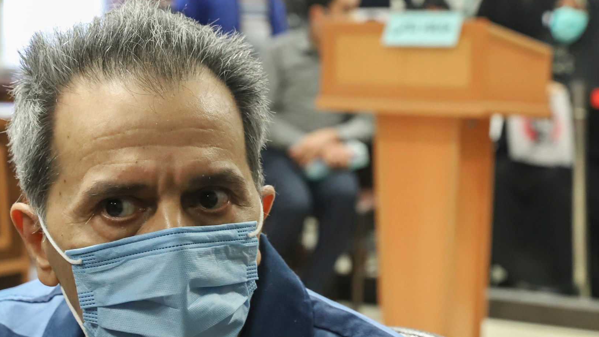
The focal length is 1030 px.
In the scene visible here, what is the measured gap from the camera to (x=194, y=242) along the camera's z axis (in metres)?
1.09

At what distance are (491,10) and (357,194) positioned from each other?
132cm

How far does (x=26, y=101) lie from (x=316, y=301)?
400 mm

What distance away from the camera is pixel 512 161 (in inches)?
212

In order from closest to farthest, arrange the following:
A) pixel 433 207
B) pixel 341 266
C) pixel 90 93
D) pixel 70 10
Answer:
pixel 90 93
pixel 433 207
pixel 341 266
pixel 70 10

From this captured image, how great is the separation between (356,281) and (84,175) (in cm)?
403

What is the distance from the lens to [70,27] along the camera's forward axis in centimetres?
115

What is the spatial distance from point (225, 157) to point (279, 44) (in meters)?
3.73

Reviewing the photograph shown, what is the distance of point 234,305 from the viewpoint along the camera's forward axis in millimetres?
1088

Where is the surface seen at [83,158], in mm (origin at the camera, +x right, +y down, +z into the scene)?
(-234, -12, 1126)

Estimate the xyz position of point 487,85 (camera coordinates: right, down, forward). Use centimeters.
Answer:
(56, -24, 301)

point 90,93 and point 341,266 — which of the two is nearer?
point 90,93

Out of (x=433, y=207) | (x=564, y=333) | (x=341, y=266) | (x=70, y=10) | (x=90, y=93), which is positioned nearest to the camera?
(x=90, y=93)

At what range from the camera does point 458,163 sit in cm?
309

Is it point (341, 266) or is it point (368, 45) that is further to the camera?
point (341, 266)

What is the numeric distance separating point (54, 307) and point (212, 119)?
0.38m

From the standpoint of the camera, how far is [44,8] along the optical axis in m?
8.36

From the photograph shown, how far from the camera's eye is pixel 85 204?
1132 millimetres

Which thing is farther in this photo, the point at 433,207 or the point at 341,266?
the point at 341,266

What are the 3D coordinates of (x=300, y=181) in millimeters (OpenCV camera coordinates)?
(7, 58, 4518)

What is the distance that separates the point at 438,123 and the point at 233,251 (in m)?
2.06

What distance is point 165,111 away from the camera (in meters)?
1.10

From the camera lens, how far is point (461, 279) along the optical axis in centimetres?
321
